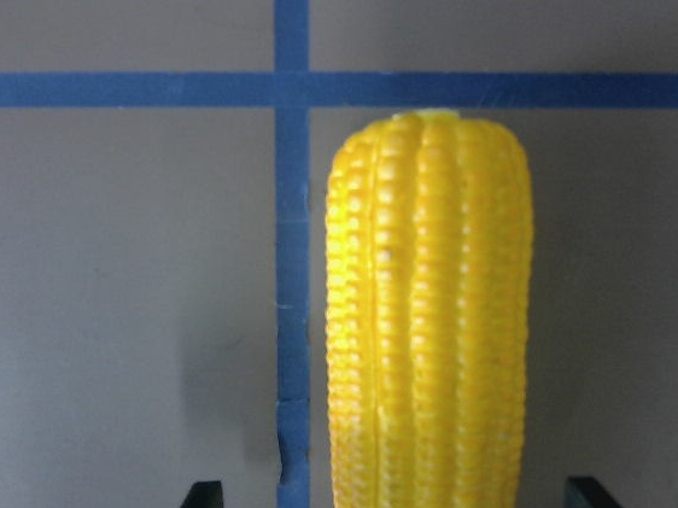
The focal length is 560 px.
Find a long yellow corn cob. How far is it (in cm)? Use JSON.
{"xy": [430, 220], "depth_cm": 11.9}
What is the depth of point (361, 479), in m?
0.14
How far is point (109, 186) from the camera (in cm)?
16.3
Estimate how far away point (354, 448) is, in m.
0.14
